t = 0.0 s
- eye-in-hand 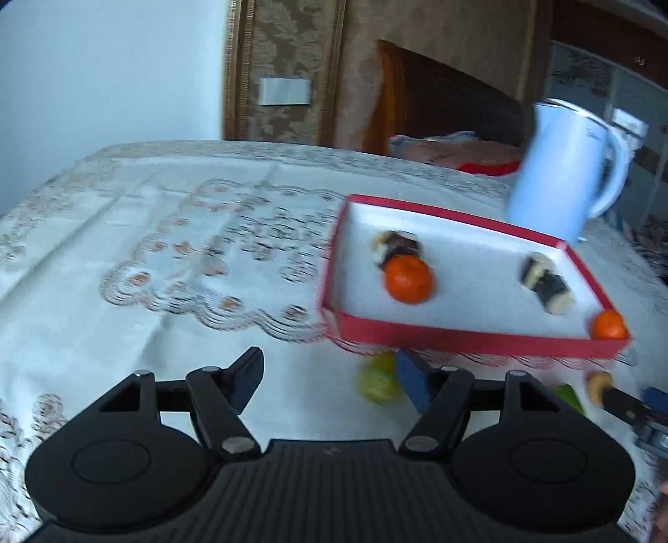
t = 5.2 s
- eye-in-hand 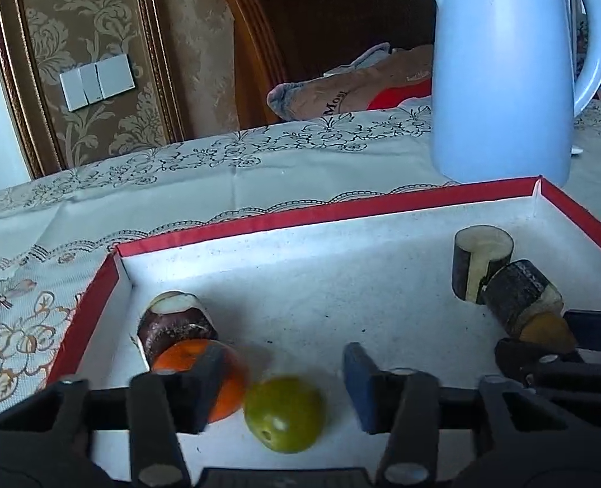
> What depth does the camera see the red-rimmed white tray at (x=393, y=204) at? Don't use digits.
eleven inches
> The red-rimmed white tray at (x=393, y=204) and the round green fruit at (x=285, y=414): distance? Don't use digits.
seven inches
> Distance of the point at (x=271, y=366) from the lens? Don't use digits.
eight inches
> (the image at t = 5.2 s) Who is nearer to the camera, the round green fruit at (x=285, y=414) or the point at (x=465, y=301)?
the round green fruit at (x=285, y=414)
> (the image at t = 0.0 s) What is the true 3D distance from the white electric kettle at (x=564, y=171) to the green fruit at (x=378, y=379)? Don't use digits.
seventeen inches
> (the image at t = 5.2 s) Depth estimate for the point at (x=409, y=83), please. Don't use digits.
forty-six inches
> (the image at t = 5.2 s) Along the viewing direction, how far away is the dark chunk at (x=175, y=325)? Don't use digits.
eight inches
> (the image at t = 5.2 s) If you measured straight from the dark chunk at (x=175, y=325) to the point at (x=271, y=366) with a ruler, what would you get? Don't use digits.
two inches
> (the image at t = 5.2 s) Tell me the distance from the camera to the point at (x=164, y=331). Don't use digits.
seven inches
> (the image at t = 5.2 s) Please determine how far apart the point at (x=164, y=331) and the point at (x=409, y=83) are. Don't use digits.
forty-six inches
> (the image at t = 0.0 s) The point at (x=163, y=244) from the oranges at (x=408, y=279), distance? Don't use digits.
ten inches
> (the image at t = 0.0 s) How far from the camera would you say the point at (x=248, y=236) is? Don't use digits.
thirteen inches
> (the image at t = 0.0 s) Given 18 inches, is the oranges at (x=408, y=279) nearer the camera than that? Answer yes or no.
yes
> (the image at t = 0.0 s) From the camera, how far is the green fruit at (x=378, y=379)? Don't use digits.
seven inches
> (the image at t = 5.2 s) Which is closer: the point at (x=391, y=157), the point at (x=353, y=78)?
the point at (x=391, y=157)
